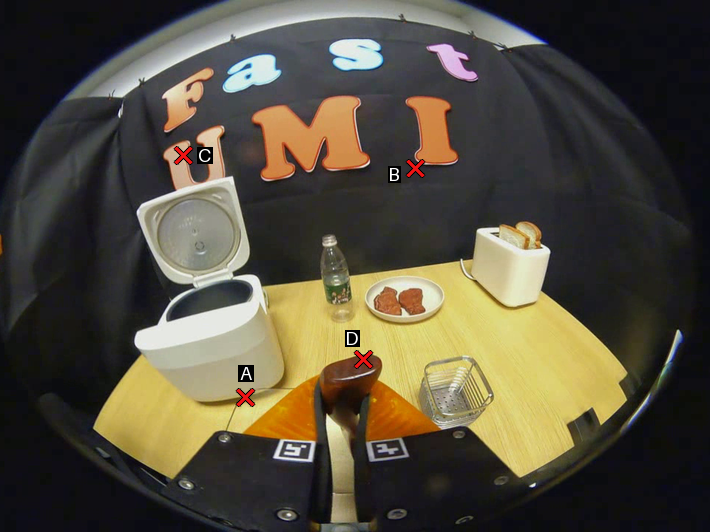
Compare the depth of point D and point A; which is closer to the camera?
point D
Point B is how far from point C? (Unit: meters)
0.872
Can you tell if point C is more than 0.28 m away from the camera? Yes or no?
yes
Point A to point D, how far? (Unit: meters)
0.371
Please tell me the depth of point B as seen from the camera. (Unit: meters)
0.731
